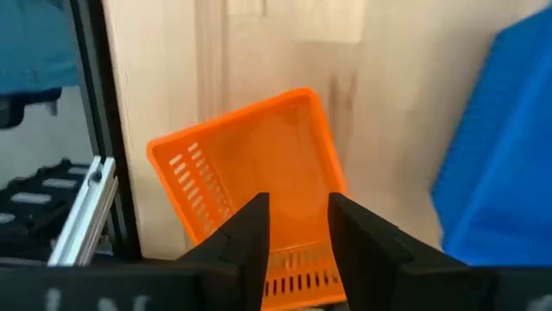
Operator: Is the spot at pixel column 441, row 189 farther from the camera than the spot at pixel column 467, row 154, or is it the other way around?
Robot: spot at pixel column 441, row 189
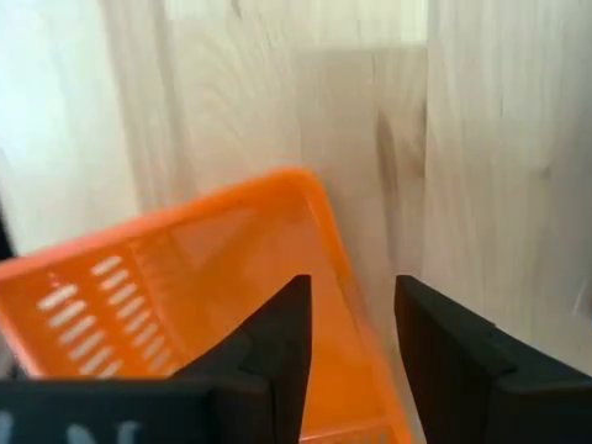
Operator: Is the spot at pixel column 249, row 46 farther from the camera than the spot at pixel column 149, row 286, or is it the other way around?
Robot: spot at pixel column 149, row 286
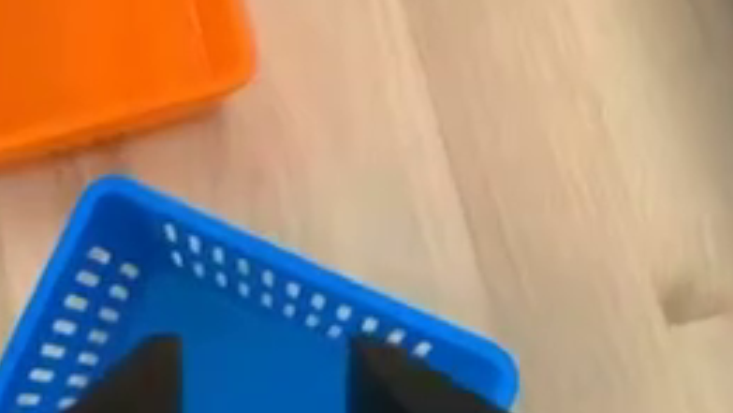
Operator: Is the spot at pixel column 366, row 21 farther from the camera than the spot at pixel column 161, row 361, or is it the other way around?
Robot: spot at pixel column 366, row 21
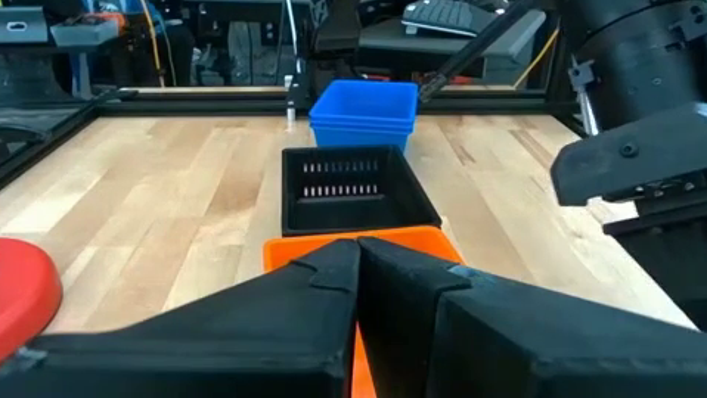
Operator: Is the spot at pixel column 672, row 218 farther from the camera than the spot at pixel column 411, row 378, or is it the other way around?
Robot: spot at pixel column 672, row 218
